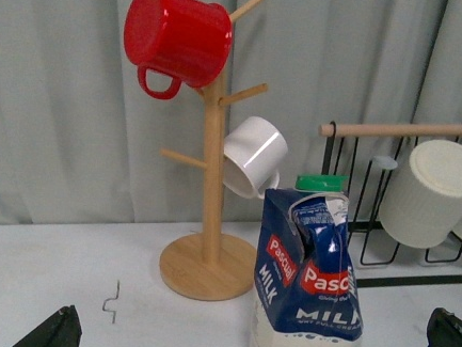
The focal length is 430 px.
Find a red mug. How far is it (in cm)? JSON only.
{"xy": [177, 35], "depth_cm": 33.4}
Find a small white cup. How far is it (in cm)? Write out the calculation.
Position in the image: (255, 147)
Opposite edges: (254, 197), (256, 117)
Size in the image = √((256 - 254)² + (197 - 117)²) = 80 px
True size ≈ 8.9 cm
Depth = focal length × true size / size in the image = 430 × 8.9 / 80 = 47.8 cm
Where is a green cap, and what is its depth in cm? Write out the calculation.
Position in the image: (307, 183)
Opposite edges: (296, 183), (343, 183)
Size in the image = 343 - 296 = 47 px
True size ≈ 3.1 cm
Depth = focal length × true size / size in the image = 430 × 3.1 / 47 = 28.4 cm
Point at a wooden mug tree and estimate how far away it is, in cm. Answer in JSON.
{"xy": [208, 265], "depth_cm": 50.8}
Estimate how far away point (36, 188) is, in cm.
56.0
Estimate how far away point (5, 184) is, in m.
0.564
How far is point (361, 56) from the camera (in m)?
0.485
